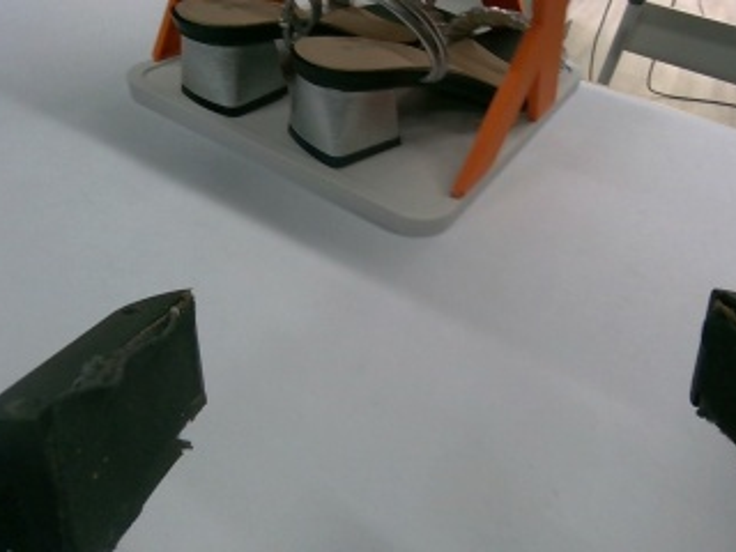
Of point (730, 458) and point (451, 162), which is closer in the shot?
point (730, 458)

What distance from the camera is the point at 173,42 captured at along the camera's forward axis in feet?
1.140

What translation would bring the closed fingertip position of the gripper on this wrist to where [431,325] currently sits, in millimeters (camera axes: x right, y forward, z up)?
(11, 106, -15)

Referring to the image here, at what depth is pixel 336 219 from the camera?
0.261 metres

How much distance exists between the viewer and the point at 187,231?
250mm

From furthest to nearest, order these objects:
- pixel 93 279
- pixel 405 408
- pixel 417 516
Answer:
pixel 93 279
pixel 405 408
pixel 417 516

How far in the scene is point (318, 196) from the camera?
0.273 m

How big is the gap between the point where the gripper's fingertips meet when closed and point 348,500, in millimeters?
90

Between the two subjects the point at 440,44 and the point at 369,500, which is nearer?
the point at 369,500

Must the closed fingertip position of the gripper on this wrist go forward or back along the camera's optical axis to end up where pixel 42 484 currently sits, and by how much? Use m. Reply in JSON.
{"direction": "back", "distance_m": 0.054}

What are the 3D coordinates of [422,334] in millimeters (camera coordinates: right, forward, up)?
(24, 214, -25)

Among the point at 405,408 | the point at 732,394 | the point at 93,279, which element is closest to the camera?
the point at 732,394

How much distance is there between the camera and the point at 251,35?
0.288m

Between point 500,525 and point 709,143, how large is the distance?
1.056 ft

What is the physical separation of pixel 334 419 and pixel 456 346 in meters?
0.060

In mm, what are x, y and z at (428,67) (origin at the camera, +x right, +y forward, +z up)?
(33, 268, 112)

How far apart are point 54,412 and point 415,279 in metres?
0.188

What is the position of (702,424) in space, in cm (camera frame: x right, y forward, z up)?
(13.4, 19.0, -5.9)

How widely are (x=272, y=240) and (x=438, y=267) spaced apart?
3.22 inches

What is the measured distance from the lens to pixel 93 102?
32.5 centimetres

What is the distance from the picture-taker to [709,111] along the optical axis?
1.745 m

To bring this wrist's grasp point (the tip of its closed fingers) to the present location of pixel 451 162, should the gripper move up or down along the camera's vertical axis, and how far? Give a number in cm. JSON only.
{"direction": "up", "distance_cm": 7.2}

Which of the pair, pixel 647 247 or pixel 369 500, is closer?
pixel 369 500

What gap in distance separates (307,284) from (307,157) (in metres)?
0.086

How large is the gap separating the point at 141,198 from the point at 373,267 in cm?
12.7

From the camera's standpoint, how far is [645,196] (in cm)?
29.2

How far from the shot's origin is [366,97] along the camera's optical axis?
26.0 cm
